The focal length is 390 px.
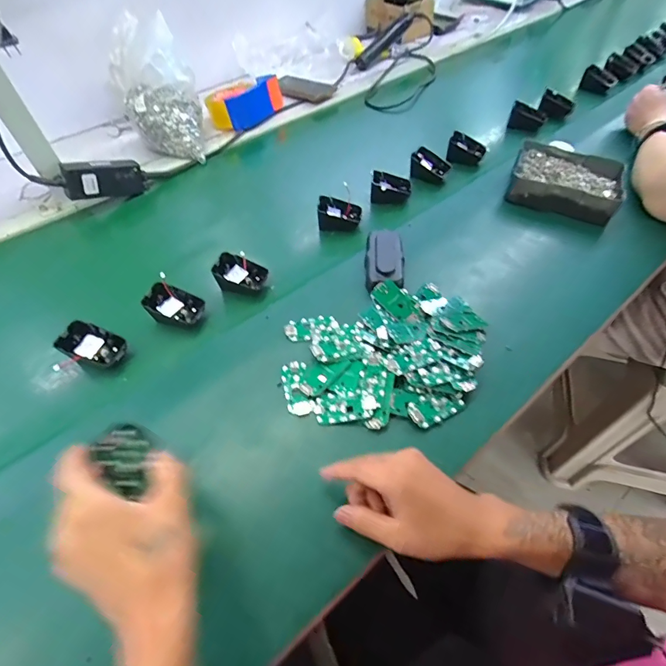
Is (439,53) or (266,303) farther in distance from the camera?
(439,53)

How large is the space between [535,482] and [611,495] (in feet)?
0.611

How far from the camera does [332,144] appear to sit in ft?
3.039

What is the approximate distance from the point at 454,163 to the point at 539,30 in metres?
0.931

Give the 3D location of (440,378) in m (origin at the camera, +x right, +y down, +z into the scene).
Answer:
(0.117, 0.049, 0.428)

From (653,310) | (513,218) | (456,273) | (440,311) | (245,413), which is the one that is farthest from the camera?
(653,310)

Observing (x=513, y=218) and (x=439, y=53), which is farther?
(x=439, y=53)

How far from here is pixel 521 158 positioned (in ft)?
2.124

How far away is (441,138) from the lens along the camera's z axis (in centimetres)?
100.3

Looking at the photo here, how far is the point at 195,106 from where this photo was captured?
756 millimetres

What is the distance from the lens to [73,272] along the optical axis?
0.764 meters

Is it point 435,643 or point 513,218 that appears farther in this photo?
point 513,218

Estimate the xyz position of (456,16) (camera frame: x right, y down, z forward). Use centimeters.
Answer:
(37.2, -95.2, 118.4)

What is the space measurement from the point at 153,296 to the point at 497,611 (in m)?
0.606

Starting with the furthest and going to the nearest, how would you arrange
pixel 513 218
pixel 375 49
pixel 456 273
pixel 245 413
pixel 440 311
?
pixel 375 49, pixel 513 218, pixel 456 273, pixel 440 311, pixel 245 413

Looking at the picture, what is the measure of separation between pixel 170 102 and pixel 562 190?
0.694 m

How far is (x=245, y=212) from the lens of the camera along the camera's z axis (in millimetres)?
857

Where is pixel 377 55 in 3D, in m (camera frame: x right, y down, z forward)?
(0.114, -0.708, 1.008)

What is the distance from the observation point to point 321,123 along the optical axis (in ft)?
2.922

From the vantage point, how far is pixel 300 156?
35.34 inches

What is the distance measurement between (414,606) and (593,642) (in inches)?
9.14

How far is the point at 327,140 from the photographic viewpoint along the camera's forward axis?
917 mm

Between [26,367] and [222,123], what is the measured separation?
641 millimetres
